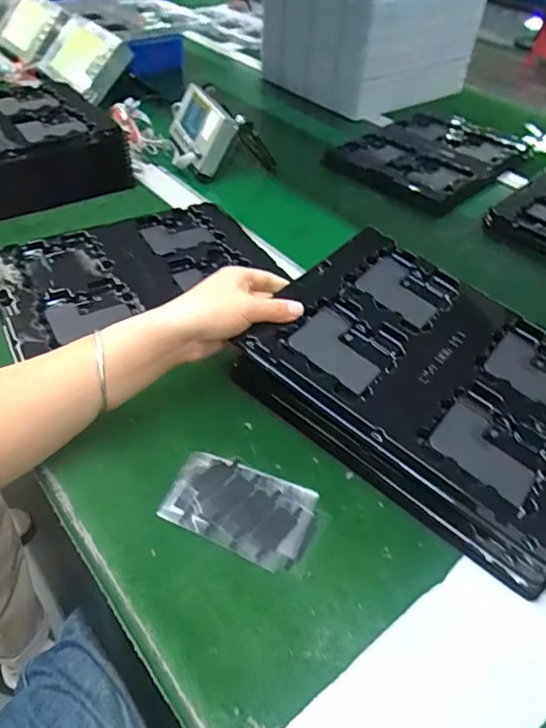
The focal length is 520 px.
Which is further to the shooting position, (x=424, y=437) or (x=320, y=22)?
(x=320, y=22)

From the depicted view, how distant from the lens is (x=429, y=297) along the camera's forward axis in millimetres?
494

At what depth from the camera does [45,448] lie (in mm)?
382

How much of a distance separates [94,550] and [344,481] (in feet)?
0.64

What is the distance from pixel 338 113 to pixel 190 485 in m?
0.82

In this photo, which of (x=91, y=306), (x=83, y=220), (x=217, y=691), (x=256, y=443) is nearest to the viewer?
(x=217, y=691)

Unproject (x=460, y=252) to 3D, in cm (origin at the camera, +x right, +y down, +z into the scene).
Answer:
(23.8, -14.1, 65.7)

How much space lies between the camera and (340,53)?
0.91 meters

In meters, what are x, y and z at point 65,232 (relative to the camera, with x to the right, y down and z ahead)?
(-0.253, -0.160, 0.633)

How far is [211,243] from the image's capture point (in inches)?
24.88

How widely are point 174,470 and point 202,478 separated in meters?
0.03

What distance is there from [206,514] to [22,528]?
0.92 meters

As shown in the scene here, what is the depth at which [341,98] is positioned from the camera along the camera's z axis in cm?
95.5

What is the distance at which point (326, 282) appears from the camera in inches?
19.18

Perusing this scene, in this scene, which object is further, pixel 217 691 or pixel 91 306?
pixel 91 306

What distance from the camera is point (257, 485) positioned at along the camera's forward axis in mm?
403

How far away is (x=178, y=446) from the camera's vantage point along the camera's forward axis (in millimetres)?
432

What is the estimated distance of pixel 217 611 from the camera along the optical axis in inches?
13.35

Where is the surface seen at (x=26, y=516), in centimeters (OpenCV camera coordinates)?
(-53.2, 33.0, 111.8)

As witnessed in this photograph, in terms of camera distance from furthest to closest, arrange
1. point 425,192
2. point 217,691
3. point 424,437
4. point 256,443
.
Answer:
point 425,192, point 256,443, point 424,437, point 217,691

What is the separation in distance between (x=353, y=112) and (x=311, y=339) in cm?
68.2

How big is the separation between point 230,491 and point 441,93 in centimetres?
97.5
